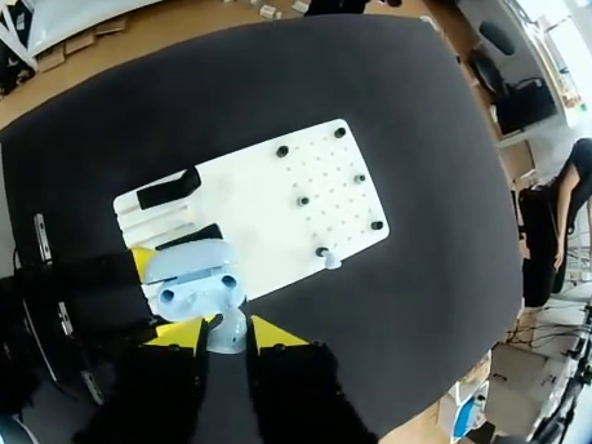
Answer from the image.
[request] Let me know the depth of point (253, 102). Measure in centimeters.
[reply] around 30.7 centimetres
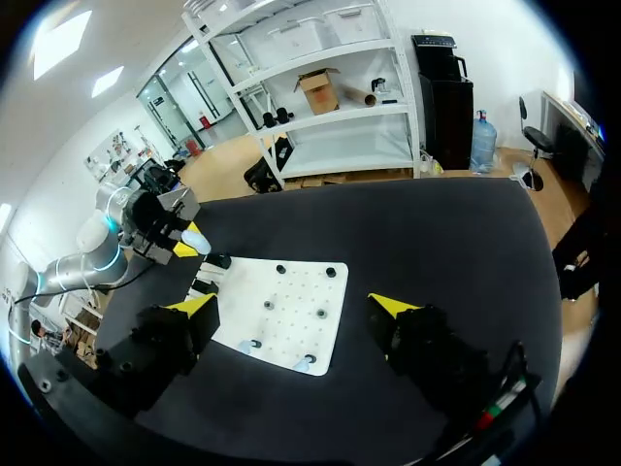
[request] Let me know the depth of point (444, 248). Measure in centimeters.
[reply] around 24.0 centimetres
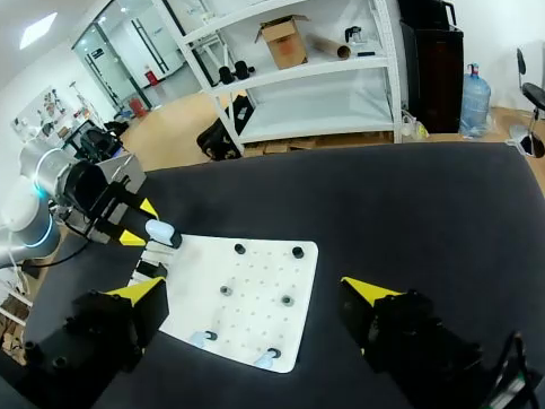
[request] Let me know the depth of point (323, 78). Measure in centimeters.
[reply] around 160.5 centimetres
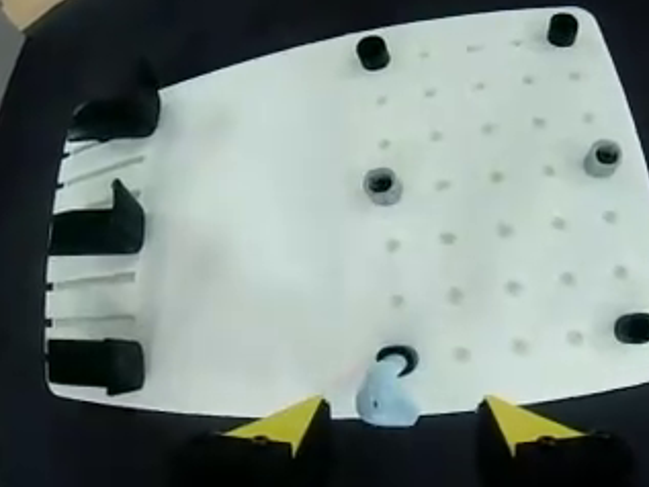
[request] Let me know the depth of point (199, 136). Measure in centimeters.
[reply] around 19.6 centimetres
